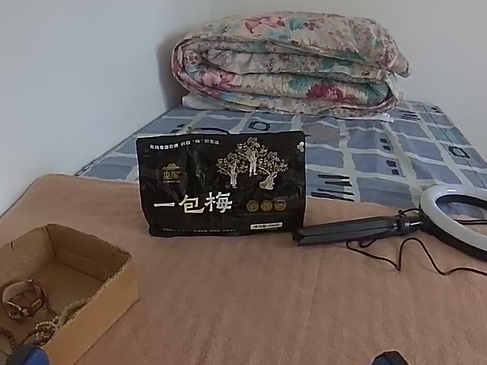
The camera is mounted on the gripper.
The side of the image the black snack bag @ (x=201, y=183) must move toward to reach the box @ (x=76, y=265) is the left.
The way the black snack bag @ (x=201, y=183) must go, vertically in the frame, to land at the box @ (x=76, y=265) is down.
